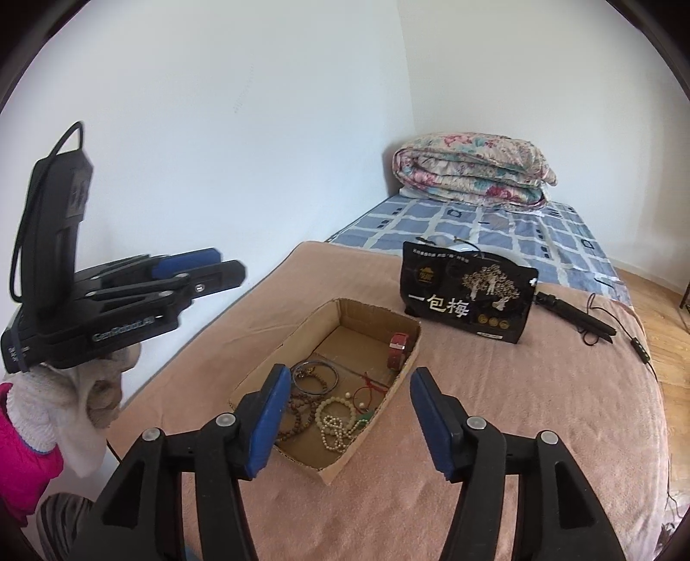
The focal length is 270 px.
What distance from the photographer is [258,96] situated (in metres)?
0.478

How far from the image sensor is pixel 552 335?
392 millimetres

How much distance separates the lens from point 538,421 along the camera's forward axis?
274mm

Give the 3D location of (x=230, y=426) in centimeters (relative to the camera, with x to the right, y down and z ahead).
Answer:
(-3.7, 4.0, 7.2)

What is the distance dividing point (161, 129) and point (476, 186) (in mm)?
1133

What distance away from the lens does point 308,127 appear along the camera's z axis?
65.9 centimetres

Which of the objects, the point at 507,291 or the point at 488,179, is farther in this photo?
the point at 488,179

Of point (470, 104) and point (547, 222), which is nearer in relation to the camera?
point (547, 222)

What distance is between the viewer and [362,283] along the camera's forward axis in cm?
60.1

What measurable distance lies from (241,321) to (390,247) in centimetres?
45.6

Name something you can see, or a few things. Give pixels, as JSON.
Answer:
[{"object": "box", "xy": [276, 358]}]

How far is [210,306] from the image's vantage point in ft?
1.811

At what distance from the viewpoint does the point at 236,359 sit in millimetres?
450

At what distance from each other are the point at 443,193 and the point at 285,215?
2.463 feet

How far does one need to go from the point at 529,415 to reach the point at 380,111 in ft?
4.023

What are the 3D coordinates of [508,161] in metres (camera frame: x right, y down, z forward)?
(0.653, -0.559, 0.818)

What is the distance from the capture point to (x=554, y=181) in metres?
0.777

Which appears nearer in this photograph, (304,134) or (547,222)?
(304,134)
